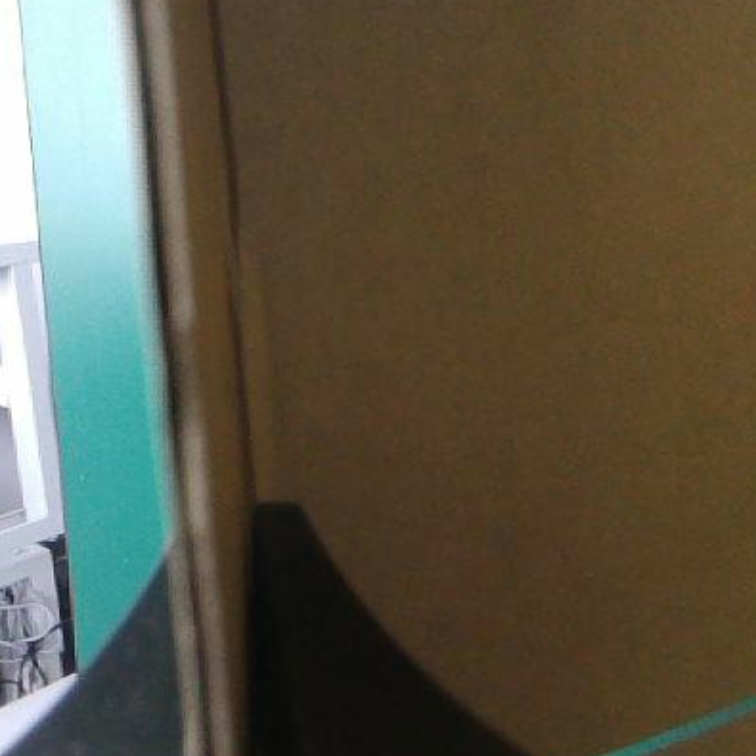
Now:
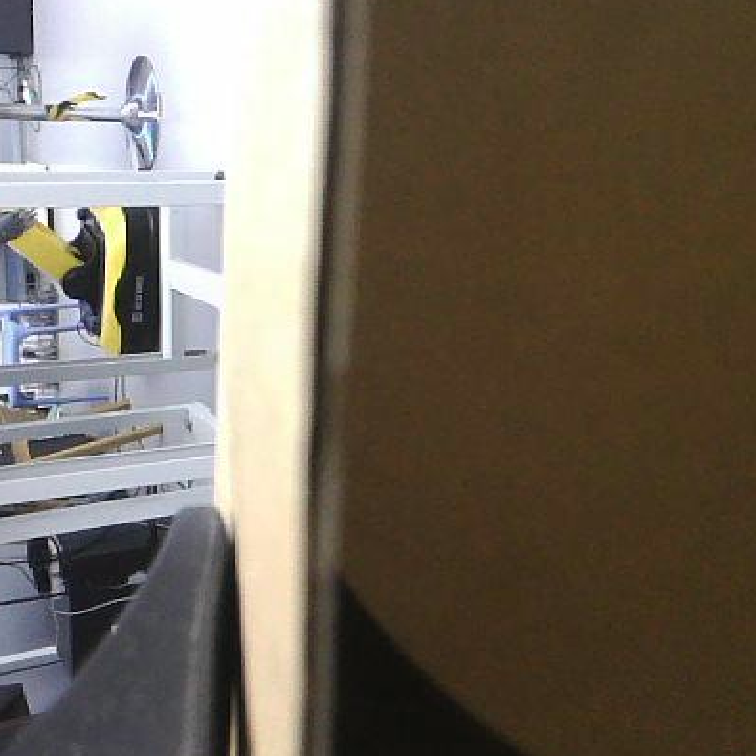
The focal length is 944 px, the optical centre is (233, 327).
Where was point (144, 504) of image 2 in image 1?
out of view
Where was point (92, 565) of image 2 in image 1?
out of view
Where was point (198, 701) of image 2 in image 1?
on the gripper
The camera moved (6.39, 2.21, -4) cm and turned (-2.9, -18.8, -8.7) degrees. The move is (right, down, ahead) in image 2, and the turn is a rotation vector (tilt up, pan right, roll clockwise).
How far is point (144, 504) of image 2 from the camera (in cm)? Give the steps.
In image 1: out of view, so can't triangulate
Depth ≈ 208.2 cm
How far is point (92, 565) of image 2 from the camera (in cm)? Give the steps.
In image 1: out of view, so can't triangulate
Depth ≈ 233.9 cm
